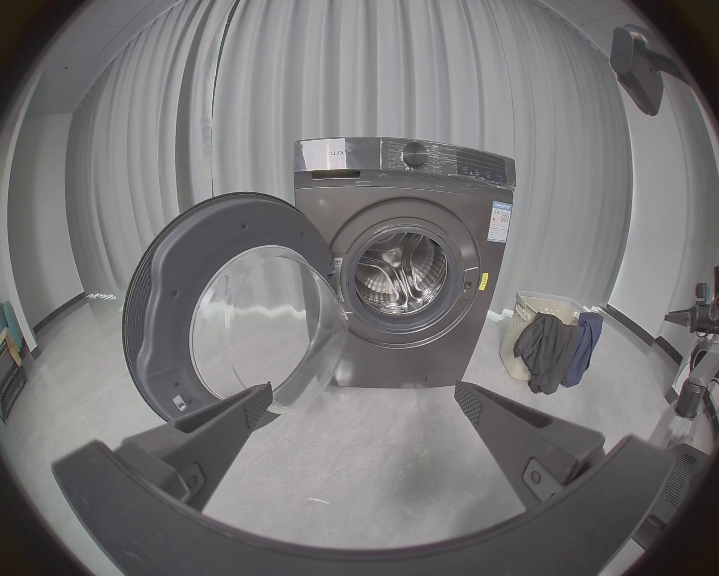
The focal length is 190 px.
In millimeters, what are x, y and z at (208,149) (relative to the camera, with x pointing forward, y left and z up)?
(805, 882, 812)

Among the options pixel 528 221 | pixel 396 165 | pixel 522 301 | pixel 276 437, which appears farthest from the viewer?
pixel 528 221

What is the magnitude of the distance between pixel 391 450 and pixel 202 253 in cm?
70.1

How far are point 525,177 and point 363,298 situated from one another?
3.994 ft

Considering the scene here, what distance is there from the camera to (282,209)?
304 millimetres

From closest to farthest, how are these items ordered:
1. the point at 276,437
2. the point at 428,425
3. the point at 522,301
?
the point at 276,437 → the point at 428,425 → the point at 522,301

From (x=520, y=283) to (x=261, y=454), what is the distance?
1.711m

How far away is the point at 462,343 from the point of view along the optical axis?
615mm

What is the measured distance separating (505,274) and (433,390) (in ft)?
3.049

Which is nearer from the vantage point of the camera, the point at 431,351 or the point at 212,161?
the point at 431,351

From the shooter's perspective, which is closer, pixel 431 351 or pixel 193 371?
pixel 193 371

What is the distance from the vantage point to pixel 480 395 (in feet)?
0.244

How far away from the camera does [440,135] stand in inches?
30.71

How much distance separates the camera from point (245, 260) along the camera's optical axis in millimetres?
263

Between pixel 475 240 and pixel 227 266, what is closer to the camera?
pixel 227 266

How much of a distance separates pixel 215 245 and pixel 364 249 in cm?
35.7

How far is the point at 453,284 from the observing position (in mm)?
534

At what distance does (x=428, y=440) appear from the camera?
525 millimetres

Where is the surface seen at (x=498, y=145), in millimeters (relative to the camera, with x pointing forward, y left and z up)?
(801, -794, 811)

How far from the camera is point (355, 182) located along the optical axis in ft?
1.431

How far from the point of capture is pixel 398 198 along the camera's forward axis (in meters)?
0.451

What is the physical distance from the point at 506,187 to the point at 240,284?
0.635 meters

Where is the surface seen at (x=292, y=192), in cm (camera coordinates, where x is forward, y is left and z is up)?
(94.6, 35.6, 50.5)
